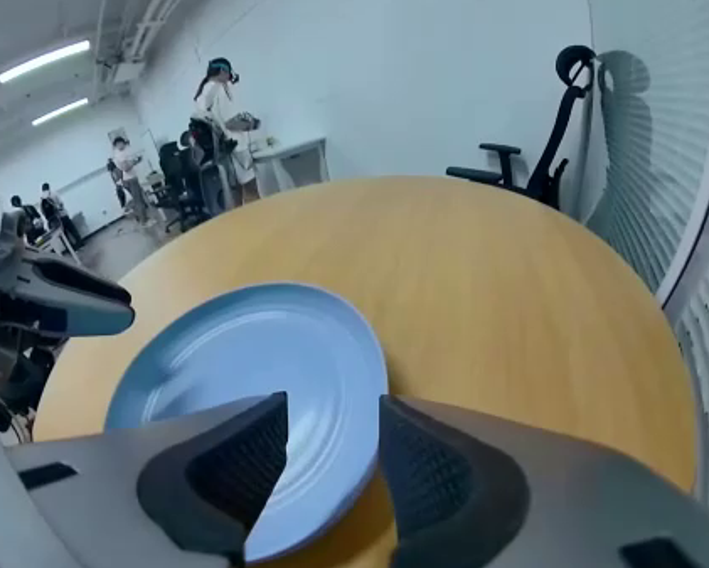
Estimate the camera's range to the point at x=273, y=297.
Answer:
280mm
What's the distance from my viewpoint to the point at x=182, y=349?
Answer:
248mm
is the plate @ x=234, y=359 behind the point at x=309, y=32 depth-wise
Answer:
No
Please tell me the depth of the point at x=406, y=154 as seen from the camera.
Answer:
1737mm
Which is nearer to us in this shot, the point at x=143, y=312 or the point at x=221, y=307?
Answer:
The point at x=221, y=307
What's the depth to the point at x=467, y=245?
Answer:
384mm
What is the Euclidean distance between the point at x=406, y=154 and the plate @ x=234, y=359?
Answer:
1889mm
